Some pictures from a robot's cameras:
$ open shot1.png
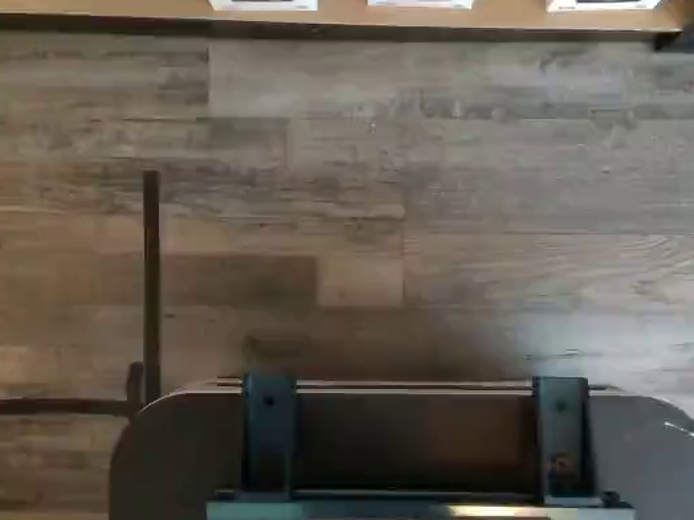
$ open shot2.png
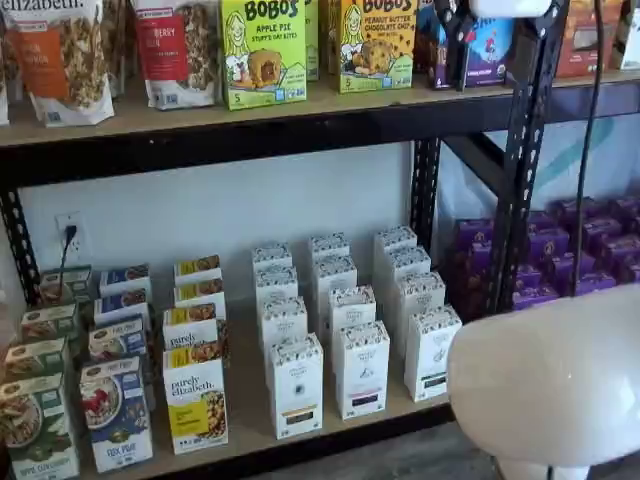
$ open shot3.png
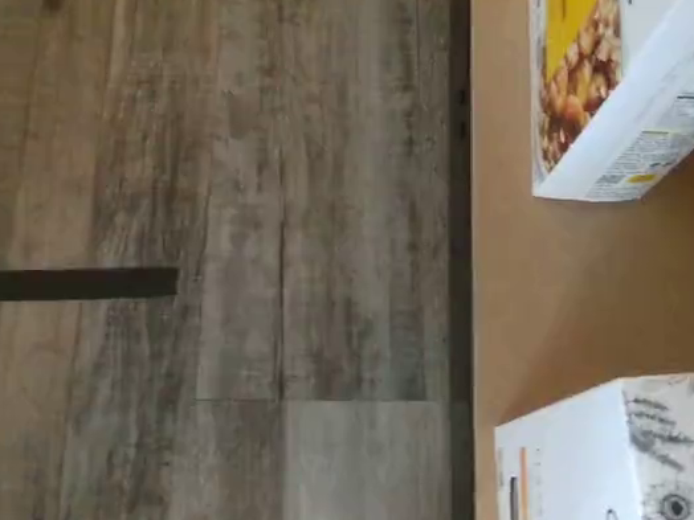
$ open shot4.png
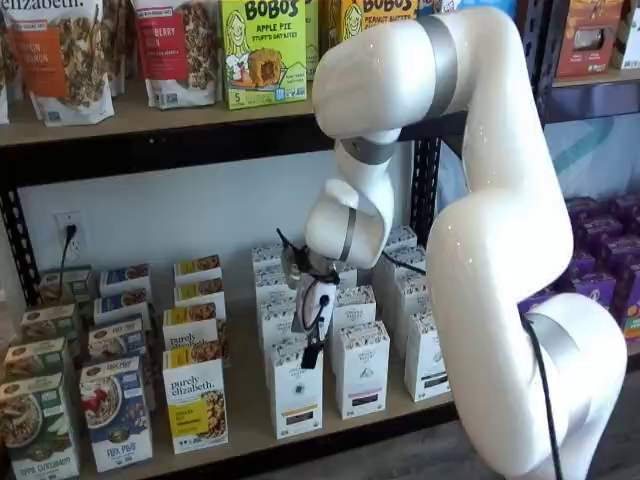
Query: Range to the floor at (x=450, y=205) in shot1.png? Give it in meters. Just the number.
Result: 0.990
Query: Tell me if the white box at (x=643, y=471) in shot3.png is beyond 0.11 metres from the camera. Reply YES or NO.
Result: YES
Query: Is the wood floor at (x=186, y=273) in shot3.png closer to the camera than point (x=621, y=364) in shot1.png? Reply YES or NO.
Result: YES
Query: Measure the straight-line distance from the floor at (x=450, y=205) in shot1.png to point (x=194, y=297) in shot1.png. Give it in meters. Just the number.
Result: 0.340
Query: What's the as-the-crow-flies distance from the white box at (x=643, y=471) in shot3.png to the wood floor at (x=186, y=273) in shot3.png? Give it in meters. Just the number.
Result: 0.331
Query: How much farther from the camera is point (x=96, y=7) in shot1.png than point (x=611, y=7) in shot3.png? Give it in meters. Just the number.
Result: 0.624
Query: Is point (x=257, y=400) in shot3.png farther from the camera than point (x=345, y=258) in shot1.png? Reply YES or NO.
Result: NO
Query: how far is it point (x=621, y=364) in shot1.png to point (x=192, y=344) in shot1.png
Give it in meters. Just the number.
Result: 0.532
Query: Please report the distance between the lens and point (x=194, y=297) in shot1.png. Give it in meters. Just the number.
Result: 1.000
